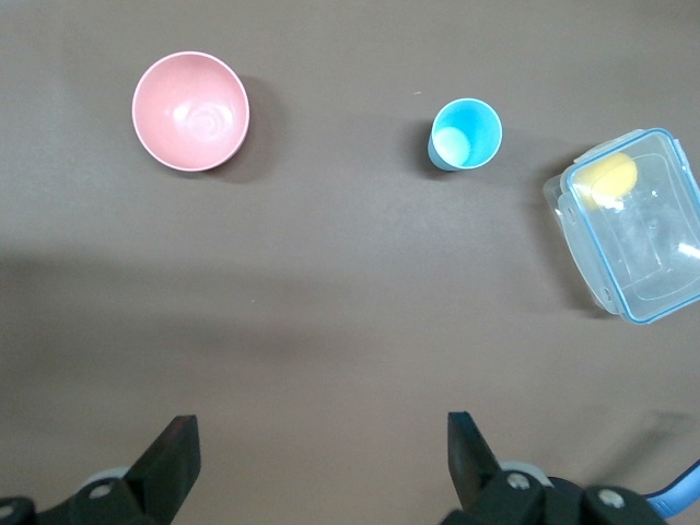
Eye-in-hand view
**Please determine how far apart the surface at (548,205) and the surface at (226,27) are. Report lengths in mm. Roughly is fine. Answer in JSON.**
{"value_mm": 470}

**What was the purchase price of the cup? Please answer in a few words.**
The photo cannot show that.

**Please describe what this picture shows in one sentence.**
The picture shows a pink bowl, a blue cup and a clear lidded container with a yellow object inside on a plain greyish surface, with dark gripper parts visible along the bottom edge.

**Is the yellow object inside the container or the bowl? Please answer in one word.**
Container

**Measure the straight-line distance from the surface at (588,322) to the pink bowl @ (190,111). Report lengths in mm. Roughly is fine. Answer in JSON.**
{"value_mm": 581}

**In this picture, how far from the camera is the pink bowl @ (190,111)? Report lengths in mm. Roughly is fine. Answer in JSON.**
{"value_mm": 523}

**please estimate depth for the surface at (548,205)
Report lengths in mm. Roughly is fine. Answer in JSON.**
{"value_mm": 549}

